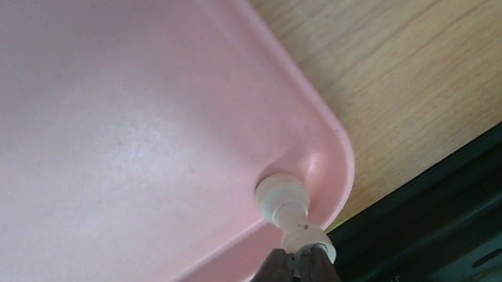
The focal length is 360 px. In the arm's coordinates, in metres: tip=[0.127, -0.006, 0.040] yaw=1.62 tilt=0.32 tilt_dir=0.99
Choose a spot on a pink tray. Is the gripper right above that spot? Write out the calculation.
Pink tray: pixel (153, 99)
Going straight down, the gripper lands at: (287, 224)
Gap right in the picture ≈ -0.030 m
Gap up in the picture ≈ 0.038 m
Picture right, in the arm's axes = (cos(yaw), sin(yaw)) = (cos(1.62), sin(1.62)) = (-0.049, 0.999)
Picture up, in the arm's axes = (-sin(yaw), cos(yaw)) = (-0.999, -0.049)
Move = gap right * picture right + gap up * picture up = -0.030 * (-0.049, 0.999) + 0.038 * (-0.999, -0.049) = (-0.036, -0.032) m
Goal = tip + move = (0.127, -0.006) + (-0.036, -0.032) = (0.091, -0.038) m
Length of the move = sqrt((-0.036)^2 + (-0.032)^2) = 0.048 m
Lined up (within 0.02 m)? 0.048 >= 0.02, so no
